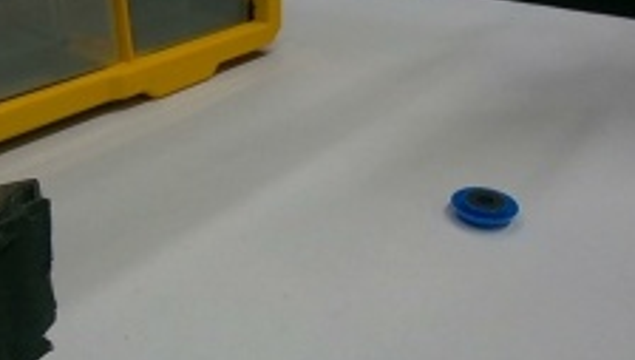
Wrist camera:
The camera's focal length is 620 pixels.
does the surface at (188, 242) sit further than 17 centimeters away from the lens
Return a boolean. true
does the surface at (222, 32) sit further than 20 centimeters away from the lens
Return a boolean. true
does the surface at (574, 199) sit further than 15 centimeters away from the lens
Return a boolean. true
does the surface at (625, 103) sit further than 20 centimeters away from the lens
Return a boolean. true
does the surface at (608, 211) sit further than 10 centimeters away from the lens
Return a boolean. true
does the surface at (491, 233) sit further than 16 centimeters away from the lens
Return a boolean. true
